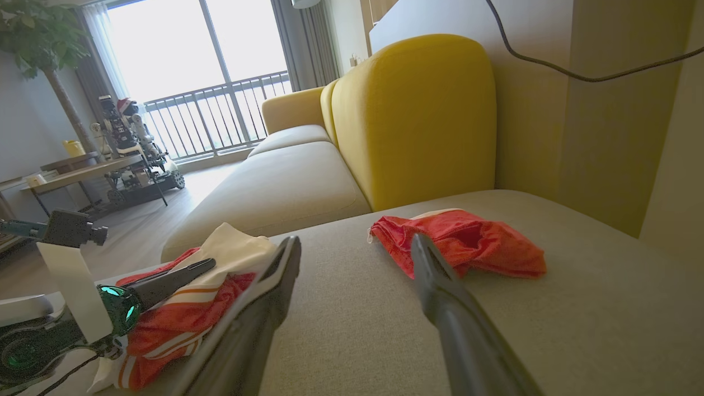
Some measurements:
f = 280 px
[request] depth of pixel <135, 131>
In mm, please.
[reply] 2601
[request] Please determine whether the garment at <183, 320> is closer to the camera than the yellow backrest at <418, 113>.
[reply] Yes
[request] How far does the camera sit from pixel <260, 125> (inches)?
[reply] 151.5
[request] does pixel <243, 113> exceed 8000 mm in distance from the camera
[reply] No
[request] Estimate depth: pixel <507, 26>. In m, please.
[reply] 0.518
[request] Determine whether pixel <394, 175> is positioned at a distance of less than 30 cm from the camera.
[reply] No
